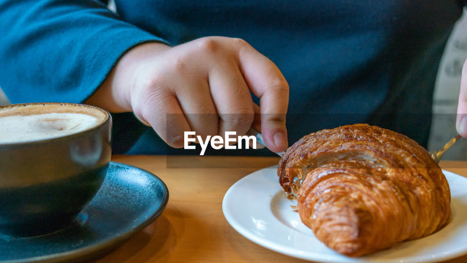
Would the croissant located at 365,188 make it through a 20cm-wide passage? Answer: yes
Find the real distance, not the image one, between the white ceramic plate located at 298,241 and the croissant located at 365,188. I need it in cm. Answer: Close to 4.8cm.
